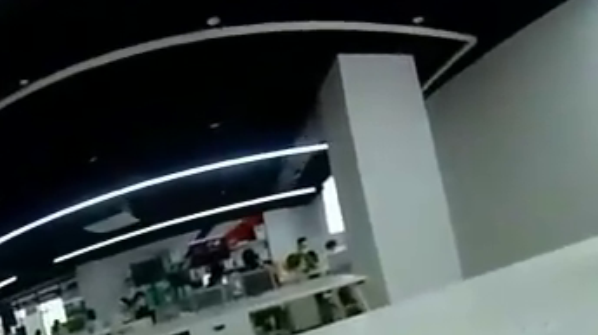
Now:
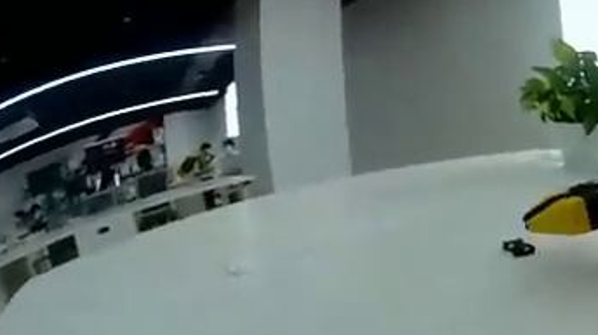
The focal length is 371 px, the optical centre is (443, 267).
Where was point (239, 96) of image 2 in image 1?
[339, 193]
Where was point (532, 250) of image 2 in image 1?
out of view
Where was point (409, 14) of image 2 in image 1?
[489, 99]
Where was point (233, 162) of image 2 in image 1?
[341, 259]
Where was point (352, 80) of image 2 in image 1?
[446, 170]
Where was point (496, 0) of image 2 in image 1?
[568, 74]
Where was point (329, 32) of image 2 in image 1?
[417, 126]
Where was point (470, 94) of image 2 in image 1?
[562, 172]
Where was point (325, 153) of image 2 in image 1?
[431, 245]
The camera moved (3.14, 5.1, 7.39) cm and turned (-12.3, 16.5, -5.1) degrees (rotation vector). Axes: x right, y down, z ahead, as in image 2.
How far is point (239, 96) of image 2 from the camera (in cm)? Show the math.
Same point in image 1: (339, 193)
Lens distortion: too large to triangulate
Depth by eye ≈ 287.2 cm
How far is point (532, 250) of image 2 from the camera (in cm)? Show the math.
Same point in image 1: out of view, so can't triangulate
Depth by eye ≈ 33.2 cm
